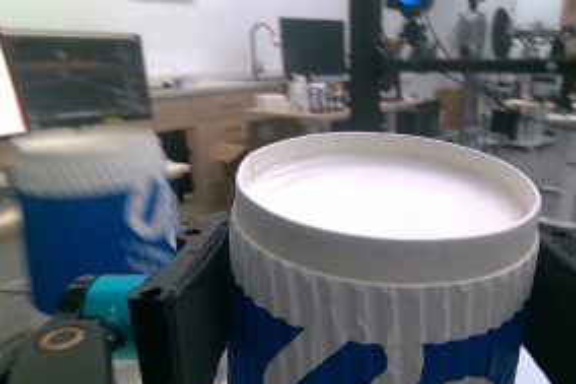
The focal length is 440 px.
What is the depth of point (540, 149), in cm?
471.3
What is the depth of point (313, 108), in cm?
233.1
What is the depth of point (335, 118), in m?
2.237
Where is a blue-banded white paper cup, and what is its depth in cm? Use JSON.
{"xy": [98, 204], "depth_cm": 18.3}
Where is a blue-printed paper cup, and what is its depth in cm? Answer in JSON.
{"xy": [394, 380], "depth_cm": 7.3}
